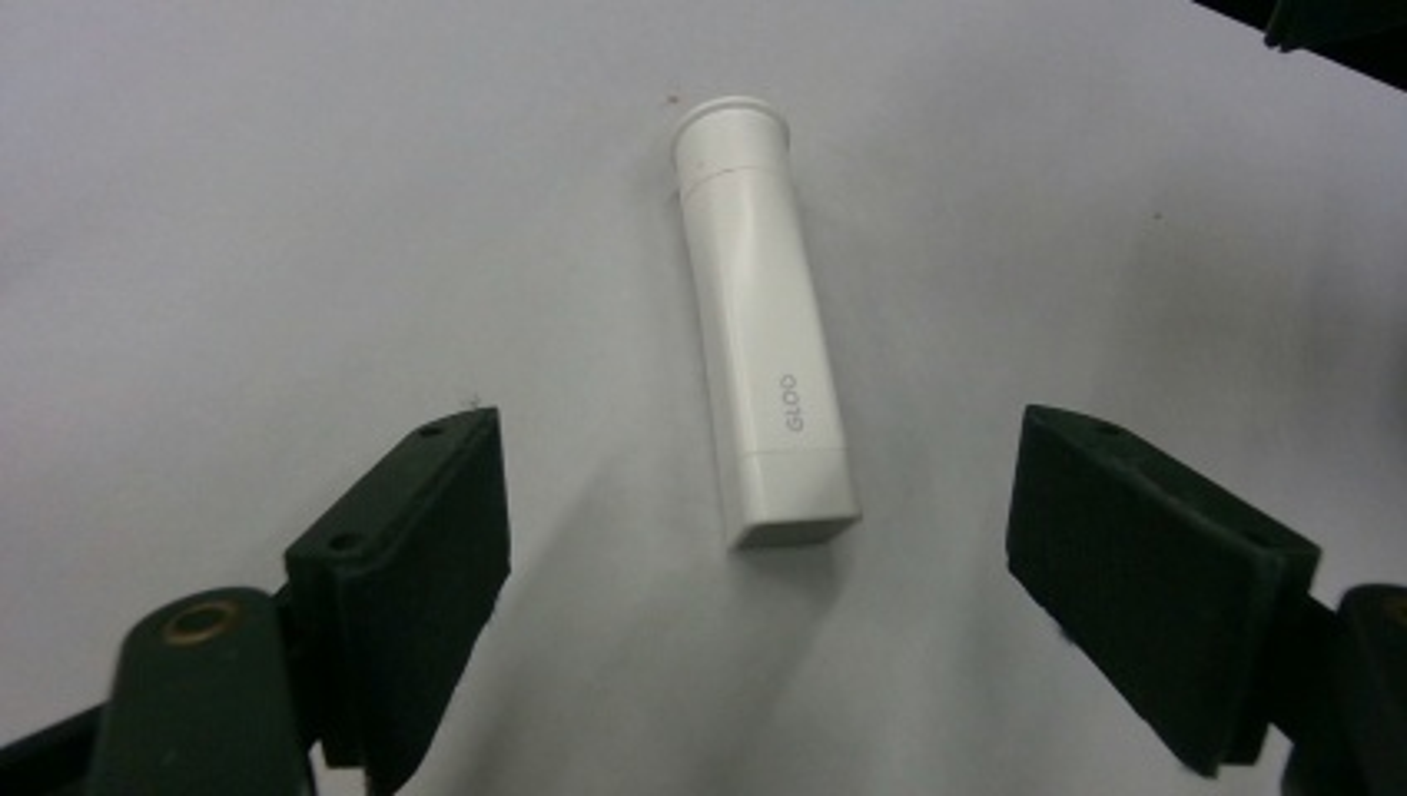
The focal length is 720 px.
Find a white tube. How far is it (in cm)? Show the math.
Location: (764, 326)
Endpoints: (703, 329), (818, 313)
Size in the image = sqrt((818 - 703)^2 + (329 - 313)^2) = 116 px
Real size ≈ 2.2 cm
Distance from the camera = focal length * real size / size in the image = 720 * 2.2 / 116 = 13.7 cm
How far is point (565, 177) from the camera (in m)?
0.17
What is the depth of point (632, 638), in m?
0.12
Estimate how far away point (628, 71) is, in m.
0.19
